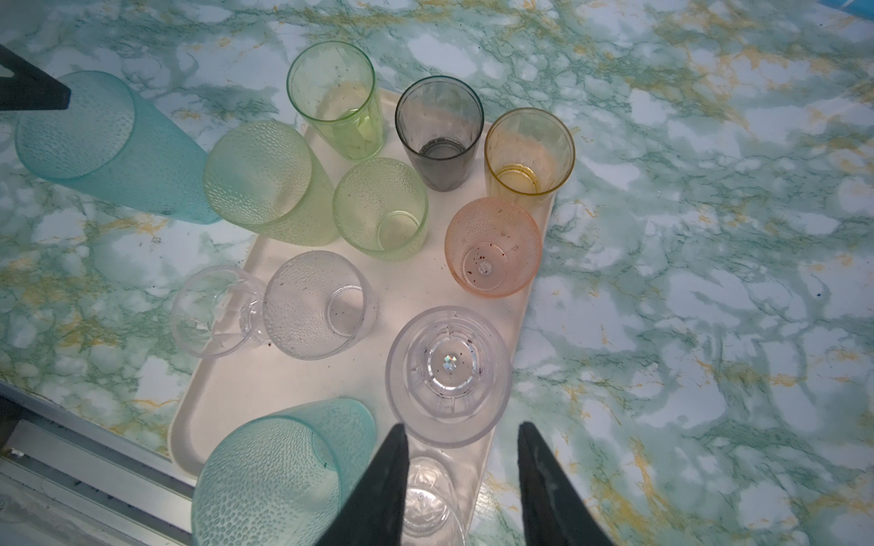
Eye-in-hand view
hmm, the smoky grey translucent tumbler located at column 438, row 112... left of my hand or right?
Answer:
left
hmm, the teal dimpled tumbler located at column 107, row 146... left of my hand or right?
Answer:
left
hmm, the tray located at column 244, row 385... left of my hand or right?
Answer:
left
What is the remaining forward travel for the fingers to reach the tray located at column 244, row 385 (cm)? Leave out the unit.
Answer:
14.5
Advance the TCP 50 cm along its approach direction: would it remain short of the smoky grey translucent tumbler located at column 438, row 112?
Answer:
No.
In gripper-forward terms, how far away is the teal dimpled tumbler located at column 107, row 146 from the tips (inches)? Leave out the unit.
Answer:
6.1
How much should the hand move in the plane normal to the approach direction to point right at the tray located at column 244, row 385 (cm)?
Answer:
19.7 left, then 13.2 down
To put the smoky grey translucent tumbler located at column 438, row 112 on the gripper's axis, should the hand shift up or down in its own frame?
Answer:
up
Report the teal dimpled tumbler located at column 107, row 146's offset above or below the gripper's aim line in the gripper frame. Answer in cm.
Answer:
6.1 up
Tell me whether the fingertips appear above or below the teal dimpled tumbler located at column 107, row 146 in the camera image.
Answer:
Below.
